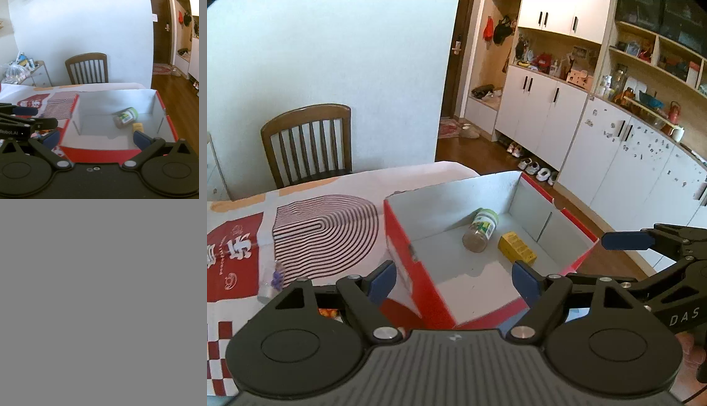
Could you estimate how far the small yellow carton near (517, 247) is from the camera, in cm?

approx. 40.2cm

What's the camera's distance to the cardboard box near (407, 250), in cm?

approx. 28.9cm

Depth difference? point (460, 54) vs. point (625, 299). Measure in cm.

approx. 251.6cm

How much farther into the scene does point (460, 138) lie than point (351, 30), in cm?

approx. 200.1cm

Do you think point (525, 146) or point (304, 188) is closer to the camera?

point (304, 188)

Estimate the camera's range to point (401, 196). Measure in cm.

approx. 34.7cm

